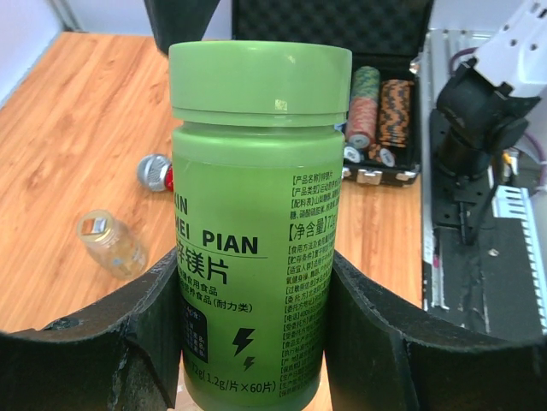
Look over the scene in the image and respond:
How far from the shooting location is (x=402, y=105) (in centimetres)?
52.6

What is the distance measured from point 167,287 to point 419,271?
0.392m

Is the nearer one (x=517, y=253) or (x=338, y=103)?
(x=338, y=103)

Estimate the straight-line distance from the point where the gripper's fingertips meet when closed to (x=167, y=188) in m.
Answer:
0.370

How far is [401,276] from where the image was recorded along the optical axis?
43.2 centimetres

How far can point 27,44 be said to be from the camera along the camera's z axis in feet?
2.297

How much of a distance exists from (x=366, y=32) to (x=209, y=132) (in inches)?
22.38

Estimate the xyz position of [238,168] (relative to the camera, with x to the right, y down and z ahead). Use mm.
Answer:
(-8, -9, 85)

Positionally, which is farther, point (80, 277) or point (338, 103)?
point (80, 277)

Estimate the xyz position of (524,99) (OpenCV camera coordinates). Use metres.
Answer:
(0.250, -0.105, 0.375)

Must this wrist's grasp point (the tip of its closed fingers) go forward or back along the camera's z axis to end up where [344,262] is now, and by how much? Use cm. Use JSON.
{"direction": "back", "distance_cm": 2.7}

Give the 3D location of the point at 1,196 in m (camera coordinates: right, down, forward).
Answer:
(-0.404, -0.013, 0.528)

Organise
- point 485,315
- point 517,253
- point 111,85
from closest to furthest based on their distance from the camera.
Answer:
point 485,315, point 517,253, point 111,85

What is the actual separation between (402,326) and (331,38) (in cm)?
59.3

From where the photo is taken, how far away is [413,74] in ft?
1.856

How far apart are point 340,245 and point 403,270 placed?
0.255 feet

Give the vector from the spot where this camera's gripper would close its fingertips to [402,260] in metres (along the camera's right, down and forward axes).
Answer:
(0.160, 0.047, 0.294)

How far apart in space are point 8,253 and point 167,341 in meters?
0.499

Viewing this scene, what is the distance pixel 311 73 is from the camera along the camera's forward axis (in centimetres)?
8.2

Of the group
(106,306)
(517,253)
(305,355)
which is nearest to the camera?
(106,306)

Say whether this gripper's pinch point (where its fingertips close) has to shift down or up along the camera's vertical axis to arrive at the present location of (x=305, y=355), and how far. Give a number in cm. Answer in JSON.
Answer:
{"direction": "down", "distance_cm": 2.6}

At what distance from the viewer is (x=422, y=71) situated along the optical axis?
0.619 meters

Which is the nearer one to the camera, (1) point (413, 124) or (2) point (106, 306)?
(2) point (106, 306)

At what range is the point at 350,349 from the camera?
0.320 feet

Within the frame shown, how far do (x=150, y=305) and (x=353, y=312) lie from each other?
0.050 m

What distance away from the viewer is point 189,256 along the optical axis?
10.0 centimetres

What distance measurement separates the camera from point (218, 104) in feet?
0.267
